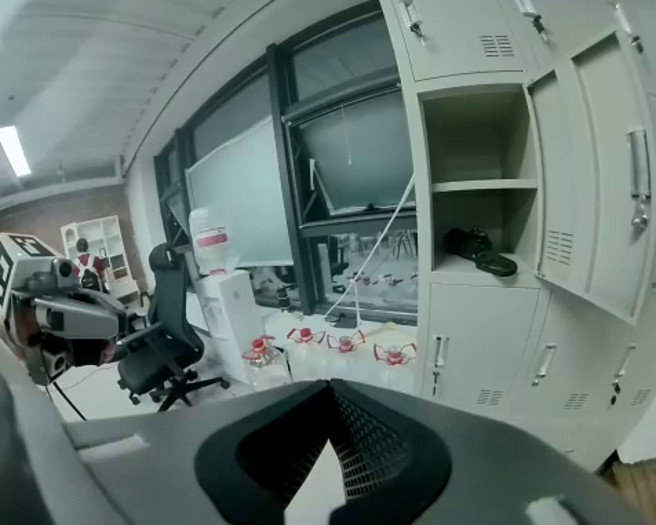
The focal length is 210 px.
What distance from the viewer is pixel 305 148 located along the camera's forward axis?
1.484 metres

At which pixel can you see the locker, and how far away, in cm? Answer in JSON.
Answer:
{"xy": [478, 188], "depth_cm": 42.0}

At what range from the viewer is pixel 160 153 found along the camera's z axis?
2620mm

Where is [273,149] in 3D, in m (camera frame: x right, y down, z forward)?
(-0.428, -0.897, 1.536)

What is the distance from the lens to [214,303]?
4.141ft

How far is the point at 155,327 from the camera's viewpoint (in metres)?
0.937

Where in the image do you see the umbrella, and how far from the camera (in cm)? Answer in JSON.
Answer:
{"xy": [481, 251], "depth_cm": 47.1}

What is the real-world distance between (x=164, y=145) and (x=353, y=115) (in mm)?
2940

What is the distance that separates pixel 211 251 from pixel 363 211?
107.0 centimetres

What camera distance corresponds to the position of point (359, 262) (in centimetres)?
152.4

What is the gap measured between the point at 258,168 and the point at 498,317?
1.846 metres

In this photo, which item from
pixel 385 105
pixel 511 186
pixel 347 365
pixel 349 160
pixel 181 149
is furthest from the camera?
pixel 181 149

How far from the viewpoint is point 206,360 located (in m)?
1.687

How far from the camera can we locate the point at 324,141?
1.390m

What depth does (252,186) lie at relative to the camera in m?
1.730

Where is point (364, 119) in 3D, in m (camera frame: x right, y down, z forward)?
(0.225, -0.916, 1.191)

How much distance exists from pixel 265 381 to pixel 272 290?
1002mm

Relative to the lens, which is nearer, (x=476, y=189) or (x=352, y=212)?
(x=476, y=189)

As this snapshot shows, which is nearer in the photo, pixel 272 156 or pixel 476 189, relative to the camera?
pixel 476 189
